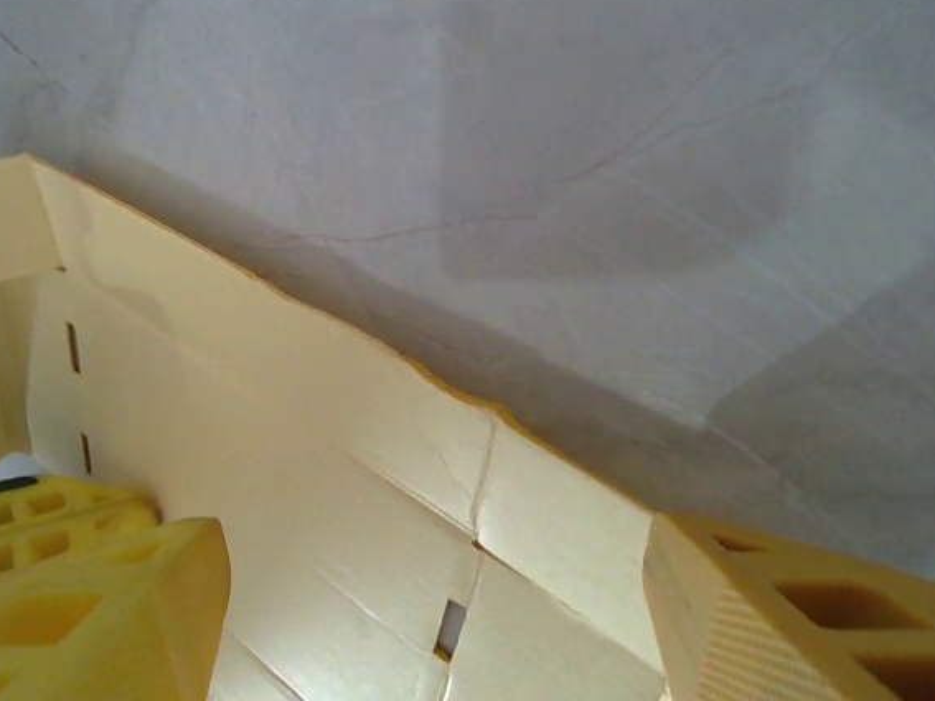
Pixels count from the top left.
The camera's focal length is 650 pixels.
The along-axis distance from the fingertips to the cardboard located at (96, 345) works out to 10.3 centimeters.
Seen from the wrist camera, the cardboard located at (96, 345) is offset from the fingertips by 10.2 centimeters left.
